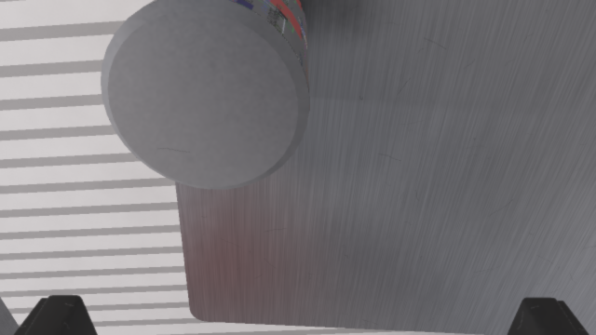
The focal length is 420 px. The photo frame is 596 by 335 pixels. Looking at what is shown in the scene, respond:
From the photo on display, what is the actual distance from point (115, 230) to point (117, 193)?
0.120 feet

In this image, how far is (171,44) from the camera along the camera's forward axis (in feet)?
0.440

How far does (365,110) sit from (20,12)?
20.9 cm

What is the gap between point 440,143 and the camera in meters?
0.277

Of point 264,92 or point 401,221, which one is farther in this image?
point 401,221

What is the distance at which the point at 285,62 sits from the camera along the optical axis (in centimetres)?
13.7

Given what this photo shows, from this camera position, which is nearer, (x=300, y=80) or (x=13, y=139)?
(x=300, y=80)

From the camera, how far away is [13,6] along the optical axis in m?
0.235

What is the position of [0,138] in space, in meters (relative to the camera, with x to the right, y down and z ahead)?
(-0.200, -0.020, 0.280)

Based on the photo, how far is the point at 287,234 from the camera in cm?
32.0

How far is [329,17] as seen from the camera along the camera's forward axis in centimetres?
23.5

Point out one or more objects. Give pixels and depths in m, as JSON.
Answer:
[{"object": "can", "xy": [209, 88], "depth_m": 0.142}]

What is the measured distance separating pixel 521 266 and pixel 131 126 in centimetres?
31.7

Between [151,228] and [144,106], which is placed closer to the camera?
[144,106]

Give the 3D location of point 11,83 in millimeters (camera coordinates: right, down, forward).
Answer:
(-178, -52, 260)

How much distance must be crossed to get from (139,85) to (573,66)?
0.804 ft

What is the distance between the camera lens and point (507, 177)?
290 mm

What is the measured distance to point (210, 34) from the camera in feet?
0.435
